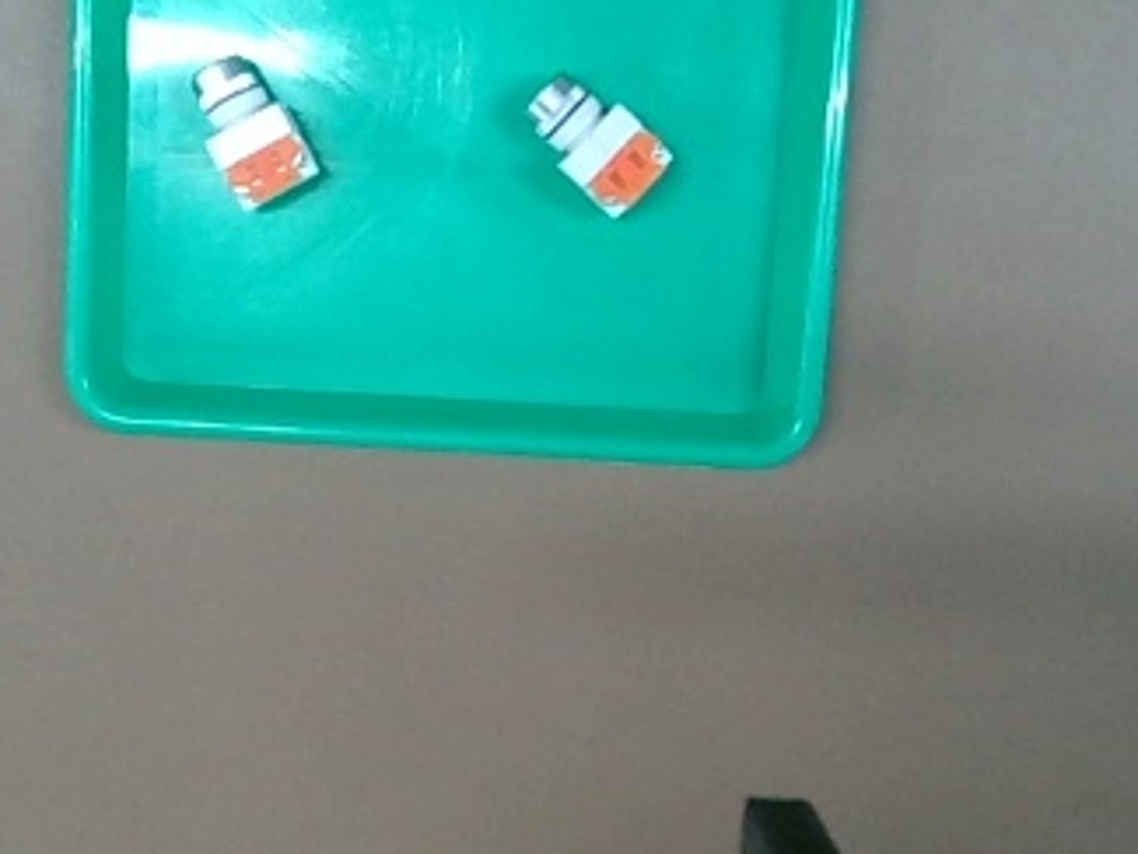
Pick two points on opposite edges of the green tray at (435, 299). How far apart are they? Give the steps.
Physical size ≈ 33.6 cm
Edges: (71, 140), (837, 176)
Apparent size = √((837 - 71)² + (176 - 140)²) = 767 px
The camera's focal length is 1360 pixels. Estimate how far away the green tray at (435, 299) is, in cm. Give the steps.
Distance from the camera = focal length × physical size / apparent size = 1360 × 33.6 / 767 = 59.6 cm
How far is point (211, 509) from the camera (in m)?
0.639
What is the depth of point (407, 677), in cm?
65.0
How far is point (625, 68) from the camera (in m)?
0.606
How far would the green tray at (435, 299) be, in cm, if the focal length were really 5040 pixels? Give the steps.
Distance from the camera = focal length × physical size / apparent size = 5040 × 33.6 / 767 = 220.8 cm
